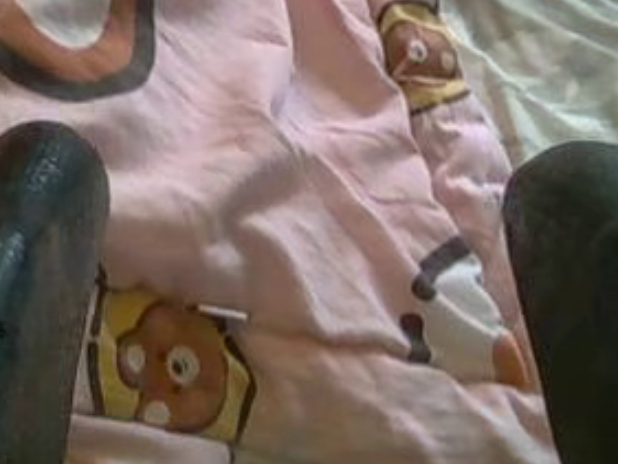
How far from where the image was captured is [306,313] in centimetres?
35.1

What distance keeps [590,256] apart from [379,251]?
294 mm

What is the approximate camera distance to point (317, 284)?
359 millimetres

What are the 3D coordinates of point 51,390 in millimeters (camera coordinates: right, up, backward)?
(-24, -14, -82)

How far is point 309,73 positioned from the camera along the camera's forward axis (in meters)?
0.44

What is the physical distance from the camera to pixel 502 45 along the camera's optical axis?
0.52 m

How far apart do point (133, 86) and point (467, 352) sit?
0.17m

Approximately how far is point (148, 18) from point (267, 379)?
153mm

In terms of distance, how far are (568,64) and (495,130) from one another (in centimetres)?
7.6

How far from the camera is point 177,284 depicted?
1.079 feet

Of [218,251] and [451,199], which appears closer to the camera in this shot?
[218,251]

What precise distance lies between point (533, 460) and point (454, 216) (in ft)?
0.37

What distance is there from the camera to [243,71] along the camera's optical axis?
38.2 cm

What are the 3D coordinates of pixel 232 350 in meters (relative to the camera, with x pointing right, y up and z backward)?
(-0.030, -0.045, -0.345)

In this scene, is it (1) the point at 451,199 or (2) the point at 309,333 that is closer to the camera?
(2) the point at 309,333

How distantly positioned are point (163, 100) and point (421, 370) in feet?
0.48

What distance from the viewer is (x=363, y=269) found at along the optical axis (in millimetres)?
374

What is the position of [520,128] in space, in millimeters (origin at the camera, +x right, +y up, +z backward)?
(108, 54, -468)

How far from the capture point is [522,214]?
0.10m

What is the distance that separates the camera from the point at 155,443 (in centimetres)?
32.2
